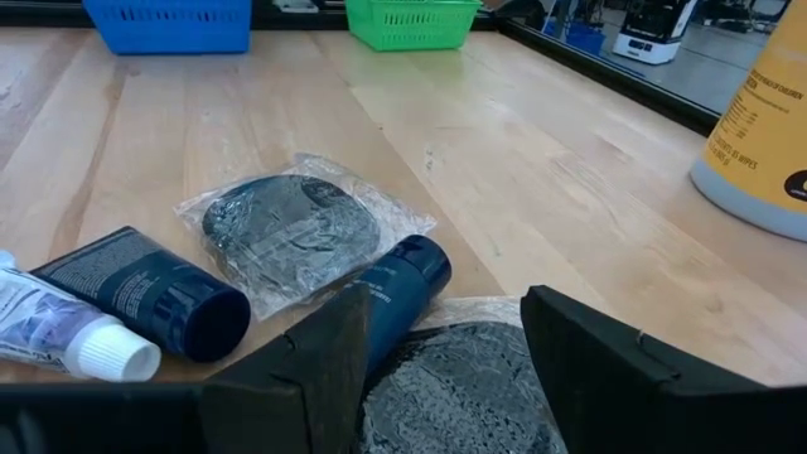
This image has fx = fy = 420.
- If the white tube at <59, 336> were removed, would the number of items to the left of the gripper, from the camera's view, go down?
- yes
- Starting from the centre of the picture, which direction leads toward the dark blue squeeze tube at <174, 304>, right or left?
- left
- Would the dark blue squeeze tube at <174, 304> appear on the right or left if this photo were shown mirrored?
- right
